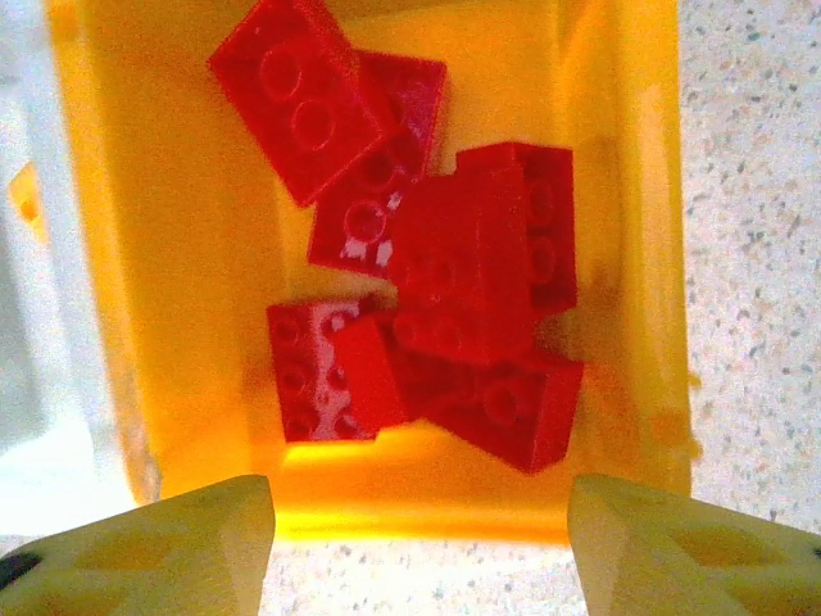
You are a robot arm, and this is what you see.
1. Which way is the red bricks near x=449, y=295 from the hand, and how far along each of the hand's axes?
Right 0.8 centimeters; up 2.0 centimeters; forward 4.9 centimeters
2. Which way is the yellow plastic bin near x=629, y=193 from the hand, and how far along each of the hand's axes?
Right 4.1 centimeters; up 5.0 centimeters; forward 3.1 centimeters
3. Robot, how far are your fingertips from the white bin near x=26, y=334?
About 19.5 centimeters
